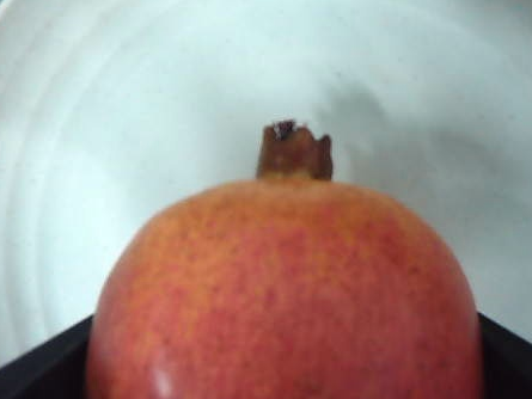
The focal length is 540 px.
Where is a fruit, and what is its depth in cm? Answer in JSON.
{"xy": [286, 338], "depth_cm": 7.7}
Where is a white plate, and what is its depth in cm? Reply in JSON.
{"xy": [469, 51], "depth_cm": 13.0}
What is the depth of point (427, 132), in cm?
13.4
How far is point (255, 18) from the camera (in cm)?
14.0
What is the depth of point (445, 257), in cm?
9.7
